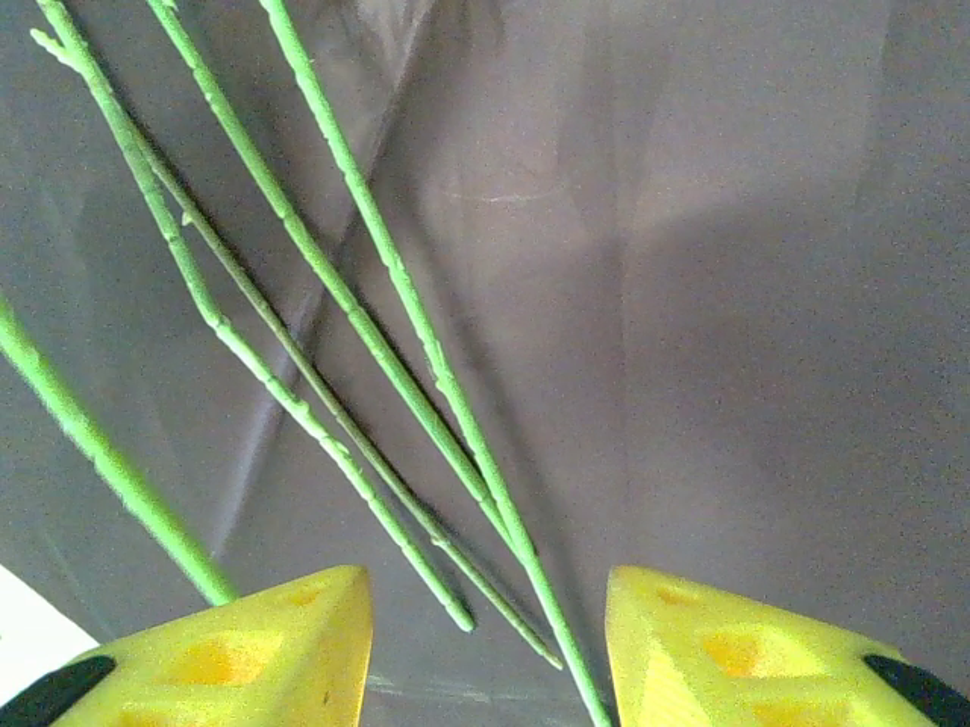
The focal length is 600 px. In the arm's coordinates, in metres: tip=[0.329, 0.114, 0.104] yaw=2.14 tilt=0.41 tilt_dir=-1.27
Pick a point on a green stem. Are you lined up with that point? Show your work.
Green stem: at (76, 52)
Where the gripper would land: (611, 389)
Offset right in the picture: about -0.187 m
Offset up in the picture: about 0.099 m
Picture right, in the arm's axes = (cos(yaw), sin(yaw)) = (cos(2.14), sin(2.14)) = (-0.539, 0.842)
Picture up, in the arm's axes = (-sin(yaw), cos(yaw)) = (-0.842, -0.539)
Move = offset right * picture right + offset up * picture up = -0.187 * (-0.539, 0.842) + 0.099 * (-0.842, -0.539) = (0.017, -0.211) m
Goal = tip + move = (0.329, 0.114) + (0.017, -0.211) = (0.346, -0.097) m
Length of the move = sqrt(0.017^2 + (-0.211)^2) = 0.212 m
Lined up (within 0.02 m)? 0.212 >= 0.02, so no
